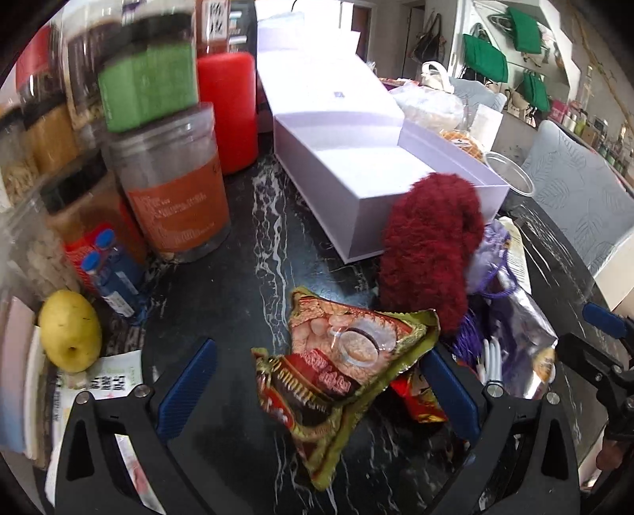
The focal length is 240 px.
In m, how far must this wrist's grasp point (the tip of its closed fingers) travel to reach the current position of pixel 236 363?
0.052

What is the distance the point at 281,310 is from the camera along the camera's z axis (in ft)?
0.520

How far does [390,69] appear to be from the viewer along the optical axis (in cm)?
232.5

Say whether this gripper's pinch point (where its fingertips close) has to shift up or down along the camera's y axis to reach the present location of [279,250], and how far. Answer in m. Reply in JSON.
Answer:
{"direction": "up", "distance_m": 0.048}

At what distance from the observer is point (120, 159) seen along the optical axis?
0.106 meters

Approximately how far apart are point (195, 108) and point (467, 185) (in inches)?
7.30

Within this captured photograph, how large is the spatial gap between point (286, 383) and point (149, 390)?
0.175ft

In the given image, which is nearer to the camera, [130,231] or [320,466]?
[320,466]

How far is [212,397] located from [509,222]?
310 millimetres

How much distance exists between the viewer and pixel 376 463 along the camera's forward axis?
9.6cm

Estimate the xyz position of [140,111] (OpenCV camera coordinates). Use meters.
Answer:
(-0.104, -0.093, 0.093)

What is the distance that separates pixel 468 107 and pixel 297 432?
665 millimetres

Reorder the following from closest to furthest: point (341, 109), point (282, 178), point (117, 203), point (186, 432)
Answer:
point (186, 432)
point (117, 203)
point (282, 178)
point (341, 109)

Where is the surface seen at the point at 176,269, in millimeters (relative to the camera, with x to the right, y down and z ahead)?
(-113, 1, 175)

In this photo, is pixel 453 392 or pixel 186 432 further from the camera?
pixel 186 432

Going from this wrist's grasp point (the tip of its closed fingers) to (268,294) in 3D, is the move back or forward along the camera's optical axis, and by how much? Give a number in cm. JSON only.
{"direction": "forward", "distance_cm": 3.5}

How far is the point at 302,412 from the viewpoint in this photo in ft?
0.273

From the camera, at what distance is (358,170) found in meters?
0.287

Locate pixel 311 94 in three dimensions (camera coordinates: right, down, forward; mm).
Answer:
(-7, -259, 296)

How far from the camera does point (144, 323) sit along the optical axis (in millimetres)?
141

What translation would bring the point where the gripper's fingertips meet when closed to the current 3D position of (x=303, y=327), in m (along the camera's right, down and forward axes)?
(-0.005, -0.007, -0.021)

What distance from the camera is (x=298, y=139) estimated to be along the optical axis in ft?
0.705

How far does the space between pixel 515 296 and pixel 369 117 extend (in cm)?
32.5

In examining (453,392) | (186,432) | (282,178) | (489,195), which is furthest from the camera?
(282,178)

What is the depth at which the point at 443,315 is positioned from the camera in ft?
0.377

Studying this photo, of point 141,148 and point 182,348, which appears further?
point 182,348

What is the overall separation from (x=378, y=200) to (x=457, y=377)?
11.7 cm
